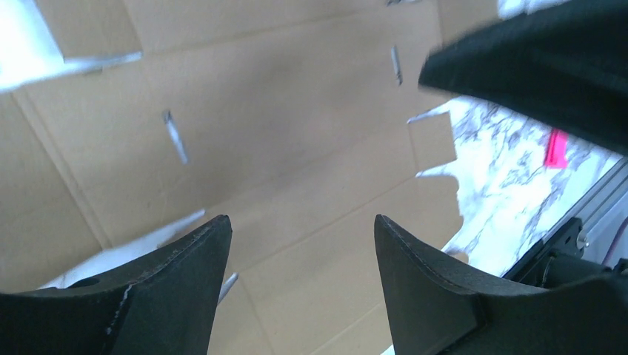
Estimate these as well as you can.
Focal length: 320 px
What's farther from the viewpoint: point (309, 209) or point (415, 211)? Answer: Point (415, 211).
Quick one: depth of point (110, 338)? Answer: 0.061 m.
Relative to the camera, is point (189, 195) farther off than point (121, 52)? Answer: Yes.
How far from the camera would you say point (318, 24) is? Answer: 0.217 m.
